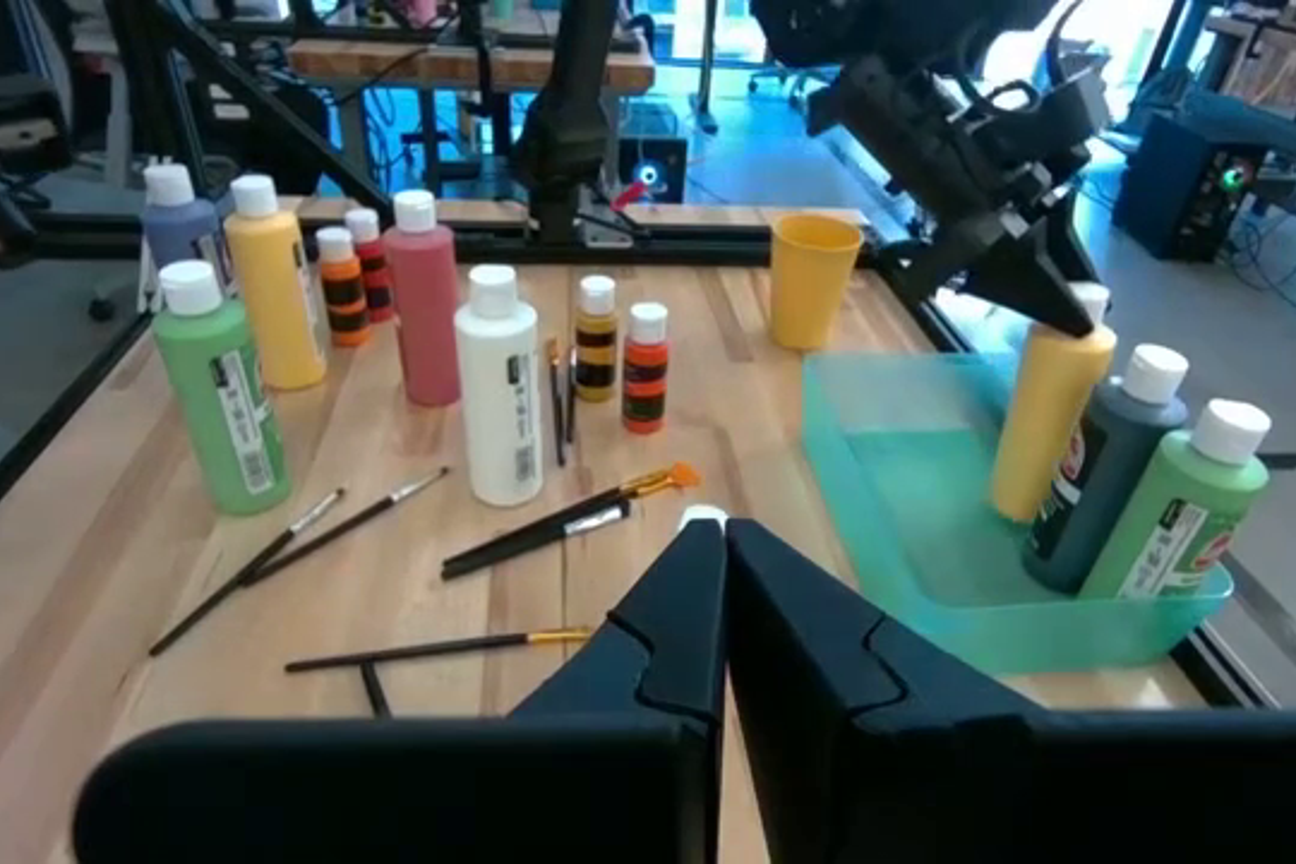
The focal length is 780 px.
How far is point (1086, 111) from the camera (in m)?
0.405
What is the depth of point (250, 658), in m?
0.416
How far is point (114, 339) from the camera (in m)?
0.666
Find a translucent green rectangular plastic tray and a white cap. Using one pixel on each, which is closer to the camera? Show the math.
Translucent green rectangular plastic tray: pixel (898, 411), depth ~ 61.5 cm
White cap: pixel (1234, 423), depth ~ 37.0 cm
Depths: 37.0 < 61.5
Closer: white cap
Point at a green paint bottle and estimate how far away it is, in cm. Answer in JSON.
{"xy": [205, 344], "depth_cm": 43.1}
